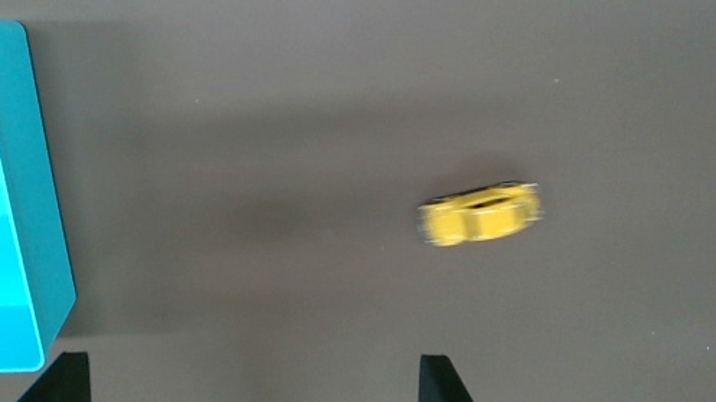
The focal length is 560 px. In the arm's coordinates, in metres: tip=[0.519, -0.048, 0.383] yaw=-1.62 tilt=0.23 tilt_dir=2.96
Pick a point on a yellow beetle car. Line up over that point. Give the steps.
Yellow beetle car: pixel (481, 215)
Where the gripper would land: (293, 94)
Gap right in the picture ≈ 0.177 m
Gap up in the picture ≈ -0.111 m
Picture right, in the arm's axes = (cos(yaw), sin(yaw)) = (cos(-1.62), sin(-1.62)) = (-0.049, -0.999)
Picture up, in the arm's axes = (-sin(yaw), cos(yaw)) = (0.999, -0.049)
Move = gap right * picture right + gap up * picture up = 0.177 * (-0.049, -0.999) + (-0.111) * (0.999, -0.049) = (-0.120, -0.171) m
Goal = tip + move = (0.519, -0.048) + (-0.120, -0.171) = (0.399, -0.219) m
Distance to move = sqrt((-0.120)^2 + (-0.171)^2) = 0.209 m
Lined up before the move (within 0.02 m)? 0.209 >= 0.02, so no
